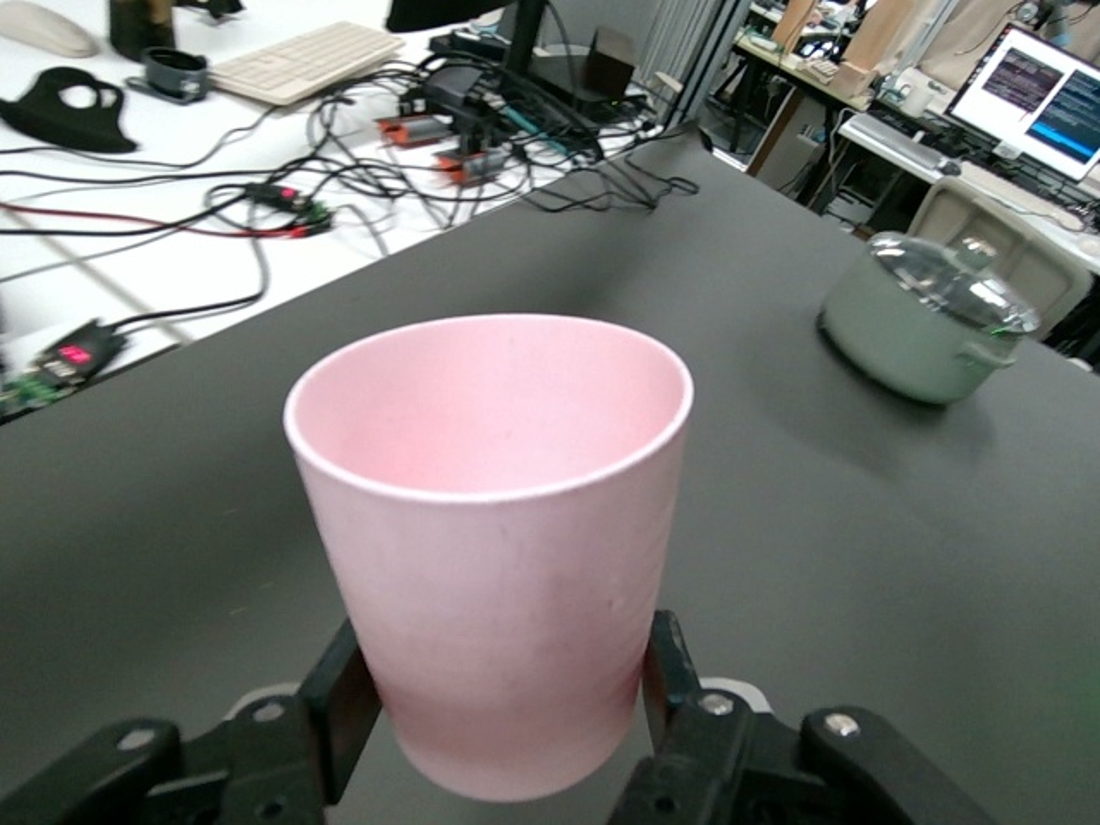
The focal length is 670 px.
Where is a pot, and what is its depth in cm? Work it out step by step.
Pixel: (922, 317)
Endpoints: (860, 258), (1003, 367)
Apparent size = sqrt((1003 - 860)^2 + (367 - 258)^2) = 180 px
Actual size ≈ 22.5 cm
Depth = focal length * actual size / apparent size = 670 * 22.5 / 180 = 83.8 cm
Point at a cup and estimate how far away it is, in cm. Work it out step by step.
Pixel: (487, 456)
Endpoints: (459, 318), (606, 759)
Apparent size = sqrt((606 - 459)^2 + (759 - 318)^2) = 465 px
Actual size ≈ 9.8 cm
Depth = focal length * actual size / apparent size = 670 * 9.8 / 465 = 14.1 cm
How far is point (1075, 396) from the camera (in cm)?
114.9
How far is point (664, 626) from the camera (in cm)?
14.6
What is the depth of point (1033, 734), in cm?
56.5
